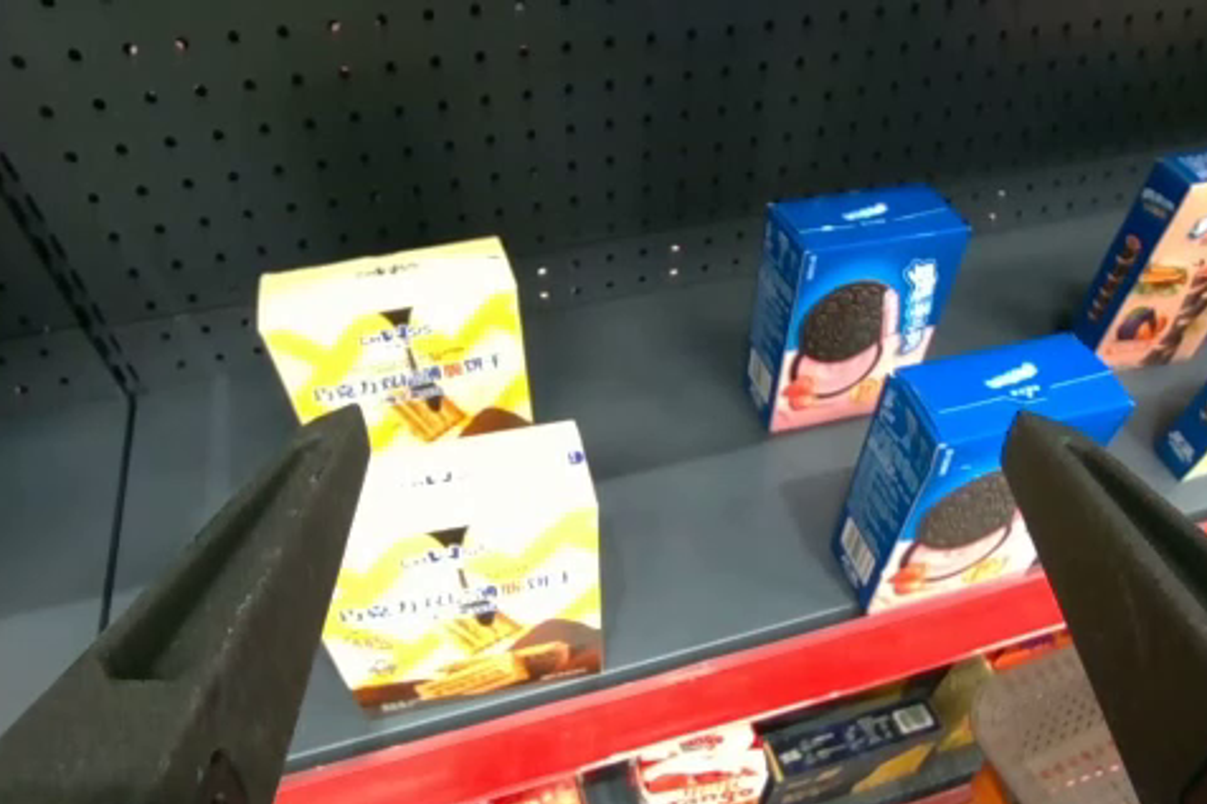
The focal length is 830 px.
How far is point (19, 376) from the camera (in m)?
0.538
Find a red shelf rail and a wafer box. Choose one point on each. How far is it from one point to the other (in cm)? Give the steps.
Red shelf rail: at (465, 764), depth ~ 41.2 cm
Wafer box: at (931, 536), depth ~ 40.9 cm
Difference in the image plane ~ 25.7 cm
Depth difference = 41.2 - 40.9 = 0.3 cm
Distance = sqrt(difference in the image plane**2 + depth difference**2) = sqrt(25.7**2 + 0.3**2) = 25.7 cm
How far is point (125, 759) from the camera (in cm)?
6.9
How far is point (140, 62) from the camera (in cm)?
45.2
